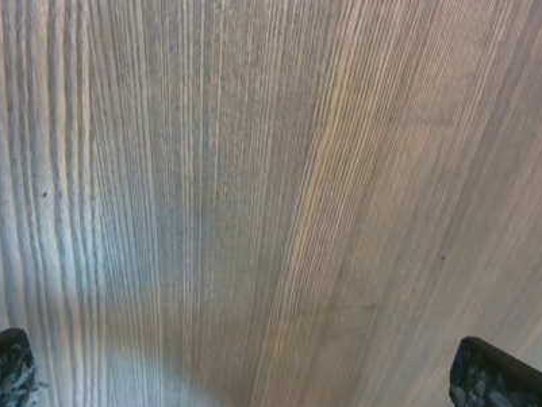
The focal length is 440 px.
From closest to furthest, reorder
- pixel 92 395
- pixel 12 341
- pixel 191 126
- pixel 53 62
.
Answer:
1. pixel 12 341
2. pixel 53 62
3. pixel 191 126
4. pixel 92 395

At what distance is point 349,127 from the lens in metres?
0.26

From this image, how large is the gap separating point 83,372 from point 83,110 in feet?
0.62

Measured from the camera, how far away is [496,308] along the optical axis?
465 millimetres

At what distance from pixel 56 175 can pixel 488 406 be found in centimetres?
20.0

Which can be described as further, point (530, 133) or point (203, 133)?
point (530, 133)

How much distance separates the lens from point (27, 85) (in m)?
0.18

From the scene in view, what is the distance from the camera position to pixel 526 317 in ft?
1.65

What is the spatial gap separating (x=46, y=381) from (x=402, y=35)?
309 millimetres

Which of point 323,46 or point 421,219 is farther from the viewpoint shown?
point 421,219

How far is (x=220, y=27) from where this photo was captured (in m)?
0.20

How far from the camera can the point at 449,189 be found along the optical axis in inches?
12.92

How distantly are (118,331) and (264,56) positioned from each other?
0.20m

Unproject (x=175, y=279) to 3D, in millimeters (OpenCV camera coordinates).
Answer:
(-61, 48, 277)

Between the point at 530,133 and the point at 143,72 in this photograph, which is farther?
the point at 530,133

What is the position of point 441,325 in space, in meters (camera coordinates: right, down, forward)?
(0.167, 0.120, 0.440)

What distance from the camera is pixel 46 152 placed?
0.20 m

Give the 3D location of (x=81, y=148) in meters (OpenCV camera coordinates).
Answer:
(-0.092, -0.027, 0.208)

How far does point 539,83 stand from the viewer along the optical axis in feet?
0.99

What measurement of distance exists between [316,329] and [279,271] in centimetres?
8.6

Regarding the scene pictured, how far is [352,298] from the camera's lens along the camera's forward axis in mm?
359

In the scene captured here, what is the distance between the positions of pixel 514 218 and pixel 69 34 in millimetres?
364

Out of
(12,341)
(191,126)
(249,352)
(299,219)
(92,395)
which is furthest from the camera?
(249,352)
